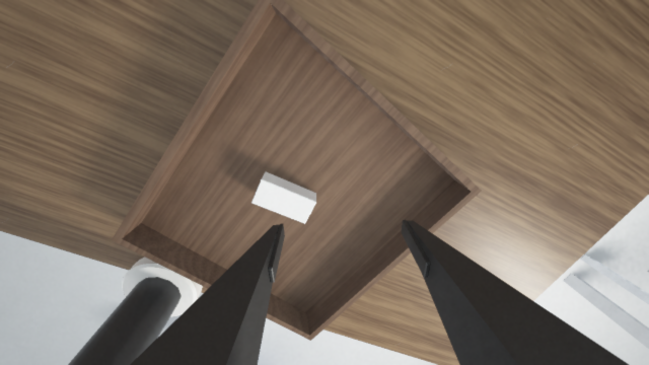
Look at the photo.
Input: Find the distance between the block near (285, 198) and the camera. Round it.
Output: 26 centimeters
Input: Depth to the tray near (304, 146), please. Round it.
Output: 26 centimeters
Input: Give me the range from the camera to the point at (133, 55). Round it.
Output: 22 centimeters
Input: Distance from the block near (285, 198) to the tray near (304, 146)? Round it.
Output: 6 centimeters
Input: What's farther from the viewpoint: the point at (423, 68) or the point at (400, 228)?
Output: The point at (400, 228)
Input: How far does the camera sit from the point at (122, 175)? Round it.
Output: 27 centimeters
